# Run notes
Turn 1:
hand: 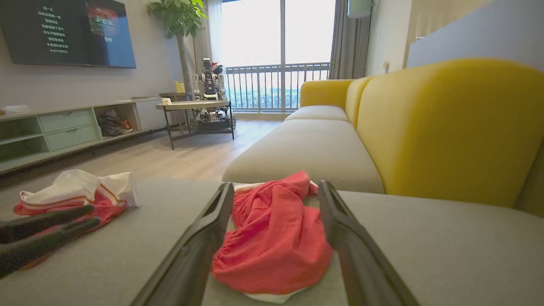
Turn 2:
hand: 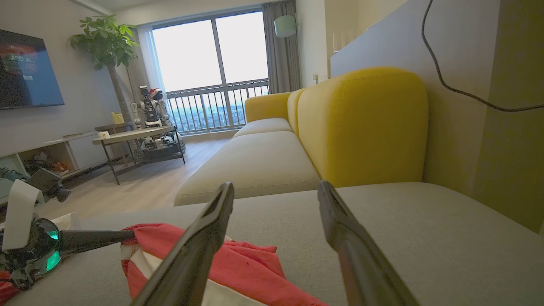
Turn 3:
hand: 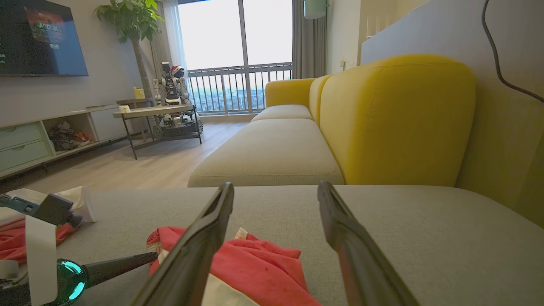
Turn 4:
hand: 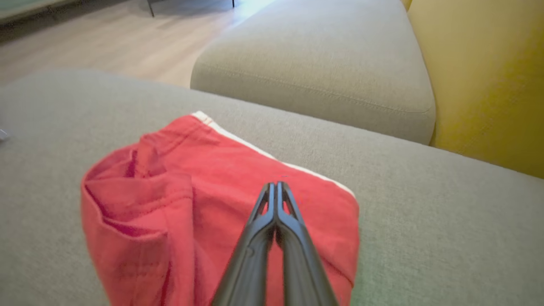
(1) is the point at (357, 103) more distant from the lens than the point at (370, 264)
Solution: Yes.
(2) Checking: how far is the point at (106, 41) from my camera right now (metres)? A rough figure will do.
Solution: 1.6
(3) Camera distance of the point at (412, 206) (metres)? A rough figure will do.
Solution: 0.2
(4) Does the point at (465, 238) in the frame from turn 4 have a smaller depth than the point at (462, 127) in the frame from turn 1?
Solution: Yes.
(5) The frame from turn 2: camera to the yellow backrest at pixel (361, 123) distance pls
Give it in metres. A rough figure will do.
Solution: 0.6
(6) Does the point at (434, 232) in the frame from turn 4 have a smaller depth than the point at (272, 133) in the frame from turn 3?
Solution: Yes.
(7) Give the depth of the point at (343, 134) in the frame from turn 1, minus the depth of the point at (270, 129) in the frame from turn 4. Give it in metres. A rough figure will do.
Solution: 0.9
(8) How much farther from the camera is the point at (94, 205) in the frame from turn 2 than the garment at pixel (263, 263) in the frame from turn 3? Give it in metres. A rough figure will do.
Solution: 1.4
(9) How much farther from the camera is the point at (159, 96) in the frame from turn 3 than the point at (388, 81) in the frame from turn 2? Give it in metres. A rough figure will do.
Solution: 2.2
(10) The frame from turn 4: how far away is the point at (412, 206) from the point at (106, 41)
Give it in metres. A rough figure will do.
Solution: 2.2
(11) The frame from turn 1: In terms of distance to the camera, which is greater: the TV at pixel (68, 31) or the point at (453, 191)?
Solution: TV at pixel (68, 31)
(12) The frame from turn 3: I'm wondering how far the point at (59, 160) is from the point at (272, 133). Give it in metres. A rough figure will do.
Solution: 2.5
